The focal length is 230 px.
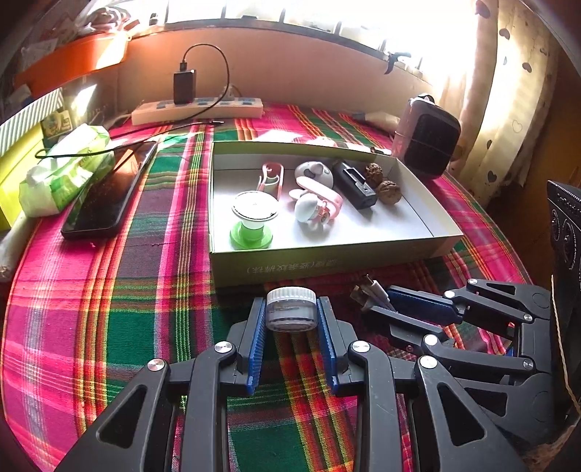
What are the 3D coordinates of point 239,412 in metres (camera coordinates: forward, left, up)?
(0.092, 0.028, -0.095)

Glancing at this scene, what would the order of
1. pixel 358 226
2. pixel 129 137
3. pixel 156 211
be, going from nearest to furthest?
pixel 156 211, pixel 358 226, pixel 129 137

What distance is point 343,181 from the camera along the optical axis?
0.775 feet

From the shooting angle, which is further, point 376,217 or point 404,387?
point 376,217

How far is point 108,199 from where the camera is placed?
0.165m

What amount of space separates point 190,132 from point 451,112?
62.6 centimetres

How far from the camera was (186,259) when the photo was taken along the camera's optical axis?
0.496 feet

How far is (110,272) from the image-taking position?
0.419ft

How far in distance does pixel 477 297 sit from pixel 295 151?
22.1cm

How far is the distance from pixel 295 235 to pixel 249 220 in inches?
2.14

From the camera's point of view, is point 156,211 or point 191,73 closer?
point 156,211

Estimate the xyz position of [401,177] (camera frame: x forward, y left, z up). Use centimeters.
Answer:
(27.2, -15.0, 8.0)

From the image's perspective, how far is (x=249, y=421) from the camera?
89 millimetres

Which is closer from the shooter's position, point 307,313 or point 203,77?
point 307,313

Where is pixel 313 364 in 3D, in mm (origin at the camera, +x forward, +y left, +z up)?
(119, -14, -77)

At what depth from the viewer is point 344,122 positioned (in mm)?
472

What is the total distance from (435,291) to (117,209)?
0.991 feet

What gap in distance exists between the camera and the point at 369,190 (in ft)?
0.738

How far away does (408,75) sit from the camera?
465mm

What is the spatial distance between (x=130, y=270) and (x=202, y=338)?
0.254 feet

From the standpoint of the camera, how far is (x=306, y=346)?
12.6cm

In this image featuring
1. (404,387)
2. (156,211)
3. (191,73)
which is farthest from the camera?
(191,73)

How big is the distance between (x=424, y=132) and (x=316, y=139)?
0.179 m
